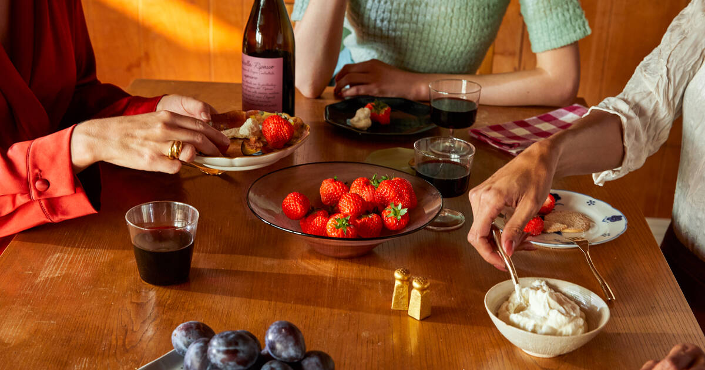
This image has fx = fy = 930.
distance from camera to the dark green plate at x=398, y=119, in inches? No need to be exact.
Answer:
59 in
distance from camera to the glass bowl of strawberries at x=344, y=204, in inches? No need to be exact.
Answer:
42 in
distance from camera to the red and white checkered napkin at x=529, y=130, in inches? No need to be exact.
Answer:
58 in
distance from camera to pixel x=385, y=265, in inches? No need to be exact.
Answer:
42 in
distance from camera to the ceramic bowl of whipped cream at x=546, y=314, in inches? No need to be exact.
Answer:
37 in
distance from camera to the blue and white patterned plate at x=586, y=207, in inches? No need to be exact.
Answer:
47 in
